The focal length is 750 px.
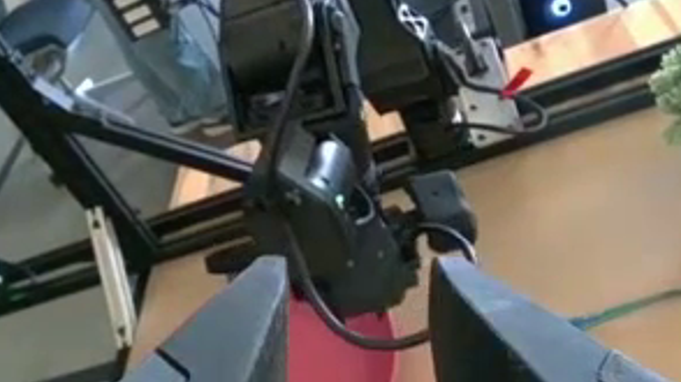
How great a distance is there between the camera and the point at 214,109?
2.451m

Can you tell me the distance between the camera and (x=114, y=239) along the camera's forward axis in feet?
2.826

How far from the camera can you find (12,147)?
12.717ft

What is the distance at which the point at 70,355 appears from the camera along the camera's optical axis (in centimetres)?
242.8

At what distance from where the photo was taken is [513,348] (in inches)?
3.07

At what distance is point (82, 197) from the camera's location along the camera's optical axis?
2.744ft

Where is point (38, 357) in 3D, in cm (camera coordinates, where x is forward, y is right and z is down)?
(248.8, -101.5, 55.9)

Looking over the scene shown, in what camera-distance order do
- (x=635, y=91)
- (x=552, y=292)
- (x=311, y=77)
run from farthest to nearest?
(x=635, y=91), (x=552, y=292), (x=311, y=77)

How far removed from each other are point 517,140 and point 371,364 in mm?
297

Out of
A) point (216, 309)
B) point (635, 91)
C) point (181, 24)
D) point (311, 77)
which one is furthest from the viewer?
point (181, 24)

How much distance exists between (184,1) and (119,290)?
1462 mm

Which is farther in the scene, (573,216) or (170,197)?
(170,197)

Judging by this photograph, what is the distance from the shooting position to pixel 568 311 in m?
0.632

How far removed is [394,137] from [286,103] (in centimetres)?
46.9

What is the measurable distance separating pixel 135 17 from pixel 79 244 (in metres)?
1.311

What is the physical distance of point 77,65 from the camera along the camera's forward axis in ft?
11.386

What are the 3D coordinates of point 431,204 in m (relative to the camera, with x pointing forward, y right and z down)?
(0.559, 0.066, 0.010)

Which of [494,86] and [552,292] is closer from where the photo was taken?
[552,292]

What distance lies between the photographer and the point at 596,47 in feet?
2.874

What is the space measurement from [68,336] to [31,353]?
0.490 ft

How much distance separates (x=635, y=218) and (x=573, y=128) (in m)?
0.152

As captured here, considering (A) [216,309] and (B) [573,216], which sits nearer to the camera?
(A) [216,309]

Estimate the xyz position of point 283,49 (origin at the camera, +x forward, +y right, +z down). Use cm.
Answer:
(44.2, -3.4, -8.3)
